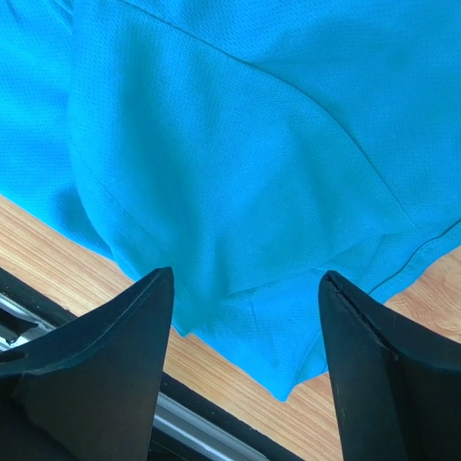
[request] On which side, left or right, of the fingers is the teal cloth at (274,144)?
[reply] Right
[request] Report the depth value at the teal cloth at (274,144).
[reply] Approximately 18.7 cm
